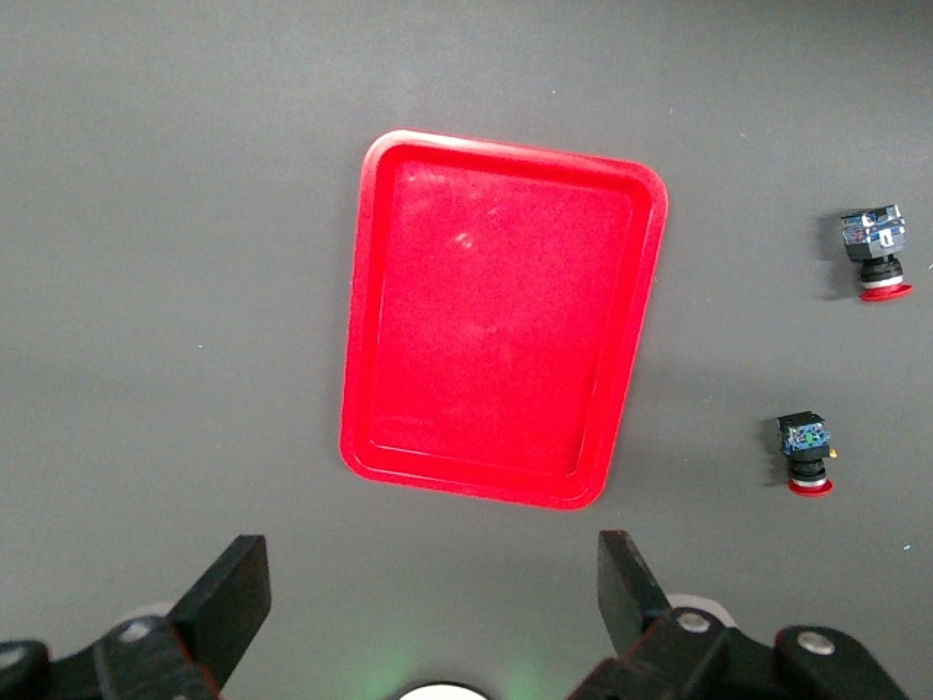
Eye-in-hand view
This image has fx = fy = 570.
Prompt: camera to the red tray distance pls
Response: 54.3 cm.

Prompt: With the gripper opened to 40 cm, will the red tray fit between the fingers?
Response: Yes.

